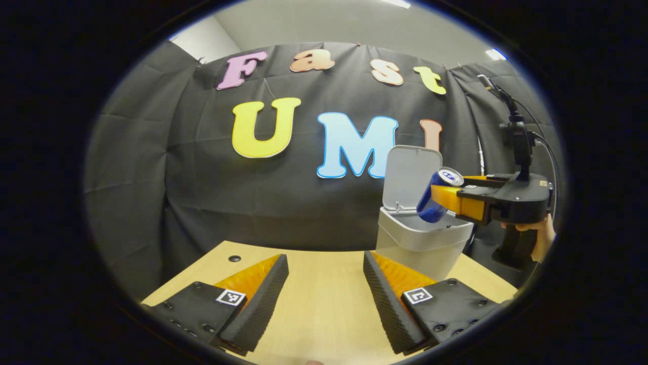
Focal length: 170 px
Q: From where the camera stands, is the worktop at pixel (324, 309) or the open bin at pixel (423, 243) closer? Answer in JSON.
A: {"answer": "open bin"}
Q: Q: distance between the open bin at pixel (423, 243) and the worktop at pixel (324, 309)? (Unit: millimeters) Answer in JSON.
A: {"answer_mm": 351}
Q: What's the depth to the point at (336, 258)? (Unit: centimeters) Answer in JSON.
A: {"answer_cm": 67.5}
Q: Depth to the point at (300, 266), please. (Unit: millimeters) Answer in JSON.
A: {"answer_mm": 602}
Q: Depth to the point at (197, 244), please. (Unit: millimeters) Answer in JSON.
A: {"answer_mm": 747}
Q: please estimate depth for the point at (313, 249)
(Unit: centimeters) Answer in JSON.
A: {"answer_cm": 76.1}
